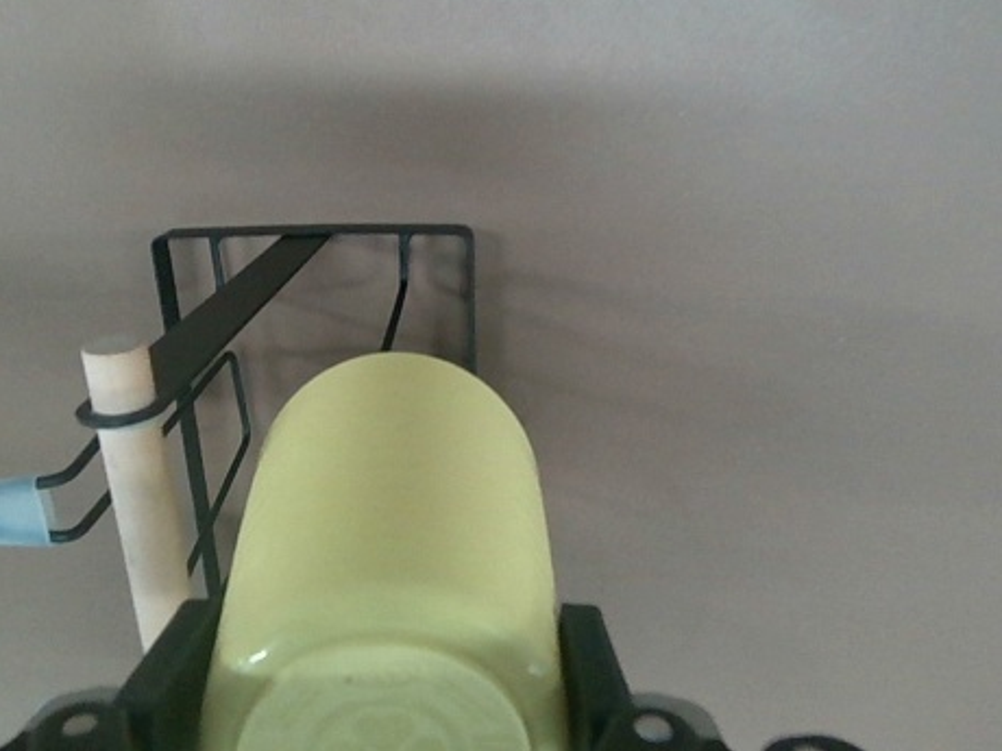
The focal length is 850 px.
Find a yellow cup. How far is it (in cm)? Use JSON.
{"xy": [386, 693], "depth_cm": 13.1}
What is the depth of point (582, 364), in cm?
35.3
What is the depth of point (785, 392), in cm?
34.8
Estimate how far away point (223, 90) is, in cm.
33.0
